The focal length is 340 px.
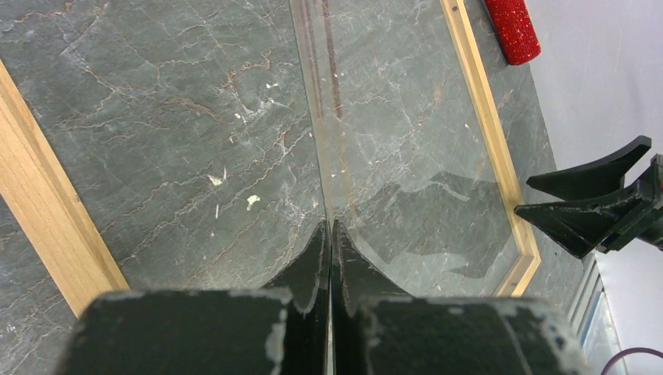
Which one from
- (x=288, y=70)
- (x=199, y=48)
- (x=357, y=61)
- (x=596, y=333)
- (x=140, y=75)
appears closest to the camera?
(x=140, y=75)

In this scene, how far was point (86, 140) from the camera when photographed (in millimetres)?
155

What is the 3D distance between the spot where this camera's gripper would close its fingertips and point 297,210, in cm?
7.9

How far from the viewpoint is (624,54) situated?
468 mm

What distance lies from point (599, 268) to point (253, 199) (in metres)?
0.691

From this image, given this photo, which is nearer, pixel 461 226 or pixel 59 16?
pixel 59 16

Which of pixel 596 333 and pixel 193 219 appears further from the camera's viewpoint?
pixel 596 333

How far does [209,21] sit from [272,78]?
48mm

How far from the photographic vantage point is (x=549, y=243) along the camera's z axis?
0.487 m

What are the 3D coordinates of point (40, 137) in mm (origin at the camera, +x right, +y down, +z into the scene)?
(-128, -22, 145)

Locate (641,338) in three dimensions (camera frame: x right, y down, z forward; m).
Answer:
(0.561, 0.276, 0.620)

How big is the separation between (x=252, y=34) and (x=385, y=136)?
130 mm

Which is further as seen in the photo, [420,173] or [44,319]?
[420,173]

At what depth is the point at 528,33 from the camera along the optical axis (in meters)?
0.422

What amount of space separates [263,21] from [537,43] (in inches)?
14.96

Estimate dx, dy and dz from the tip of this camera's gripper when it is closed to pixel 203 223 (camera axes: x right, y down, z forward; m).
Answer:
(-0.071, 0.001, 0.036)

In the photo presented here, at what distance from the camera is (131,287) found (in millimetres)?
161

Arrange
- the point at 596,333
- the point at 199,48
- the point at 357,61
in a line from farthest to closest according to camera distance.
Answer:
the point at 596,333 → the point at 357,61 → the point at 199,48

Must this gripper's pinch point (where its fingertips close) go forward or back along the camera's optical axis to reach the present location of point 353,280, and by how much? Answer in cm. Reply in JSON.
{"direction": "back", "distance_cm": 6.5}

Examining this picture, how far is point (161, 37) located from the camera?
181mm

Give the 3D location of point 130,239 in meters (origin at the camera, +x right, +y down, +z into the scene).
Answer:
(-0.100, 0.024, 0.162)

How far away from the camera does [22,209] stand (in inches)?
5.44

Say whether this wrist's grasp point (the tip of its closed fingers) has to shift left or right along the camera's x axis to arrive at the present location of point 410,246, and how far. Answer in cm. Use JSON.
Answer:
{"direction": "right", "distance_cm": 6.6}

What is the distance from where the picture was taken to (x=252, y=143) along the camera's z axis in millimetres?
208

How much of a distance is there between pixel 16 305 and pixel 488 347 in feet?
0.592

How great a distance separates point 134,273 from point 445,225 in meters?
0.262

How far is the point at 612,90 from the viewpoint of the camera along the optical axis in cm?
49.3
